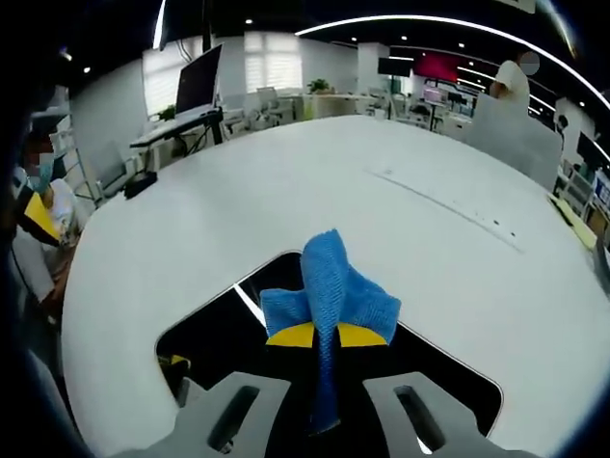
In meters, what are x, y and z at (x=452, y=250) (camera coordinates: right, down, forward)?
(0.156, 0.022, 0.174)

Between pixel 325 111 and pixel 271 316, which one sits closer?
pixel 271 316

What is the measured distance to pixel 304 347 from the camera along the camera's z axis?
77 mm

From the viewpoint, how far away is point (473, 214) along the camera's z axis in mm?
219

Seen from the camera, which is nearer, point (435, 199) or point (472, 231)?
point (472, 231)

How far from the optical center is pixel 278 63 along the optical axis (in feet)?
12.085

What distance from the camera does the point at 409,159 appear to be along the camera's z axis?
0.370m

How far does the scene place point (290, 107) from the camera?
12.124 feet

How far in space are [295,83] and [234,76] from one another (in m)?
1.574

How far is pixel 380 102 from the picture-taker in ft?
11.624

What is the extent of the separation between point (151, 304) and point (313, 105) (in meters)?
3.773

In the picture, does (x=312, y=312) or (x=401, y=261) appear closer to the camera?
(x=312, y=312)

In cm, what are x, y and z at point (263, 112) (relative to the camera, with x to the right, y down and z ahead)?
(-83.8, -227.8, 345.6)

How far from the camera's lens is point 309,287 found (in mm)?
120

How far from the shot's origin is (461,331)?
108 millimetres

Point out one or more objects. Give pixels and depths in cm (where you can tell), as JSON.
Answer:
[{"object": "mirror", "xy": [213, 331]}, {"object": "cloth", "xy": [331, 292], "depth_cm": 11.3}]

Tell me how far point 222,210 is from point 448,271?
0.272m

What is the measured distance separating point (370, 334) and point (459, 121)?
2.768 m
